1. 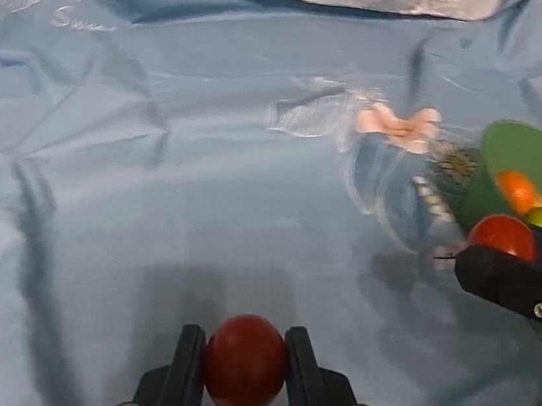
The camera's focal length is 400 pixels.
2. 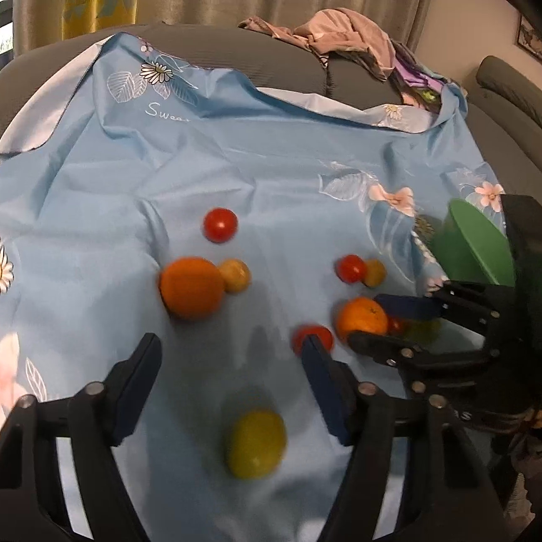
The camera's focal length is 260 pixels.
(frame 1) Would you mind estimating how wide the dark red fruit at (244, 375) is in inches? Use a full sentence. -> A gripper closing on the dark red fruit at (244, 375) needs an opening of about 1.1 inches.
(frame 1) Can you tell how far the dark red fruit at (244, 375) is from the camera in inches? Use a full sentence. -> In camera coordinates, the dark red fruit at (244, 375) has a depth of 4.0 inches.
